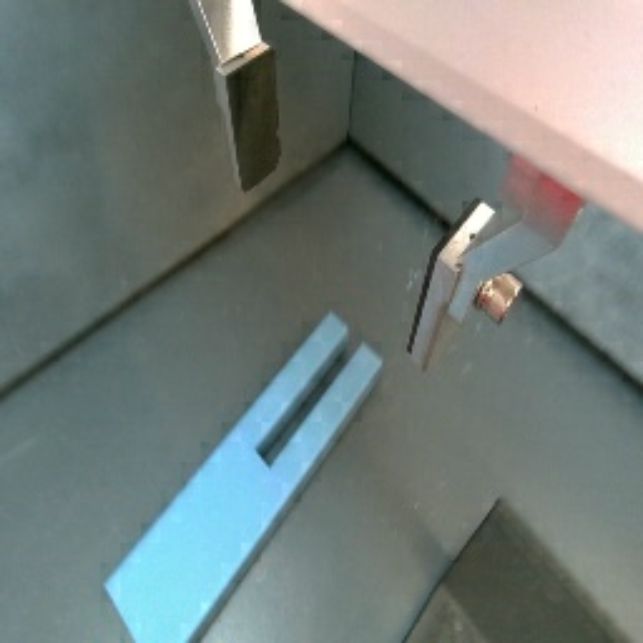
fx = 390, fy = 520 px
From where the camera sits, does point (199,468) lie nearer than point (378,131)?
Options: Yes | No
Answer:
Yes
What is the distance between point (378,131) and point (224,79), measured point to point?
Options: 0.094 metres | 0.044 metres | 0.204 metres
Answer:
0.204 metres
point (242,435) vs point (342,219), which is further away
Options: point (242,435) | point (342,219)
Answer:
point (342,219)
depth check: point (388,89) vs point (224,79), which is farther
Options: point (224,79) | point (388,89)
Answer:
point (388,89)
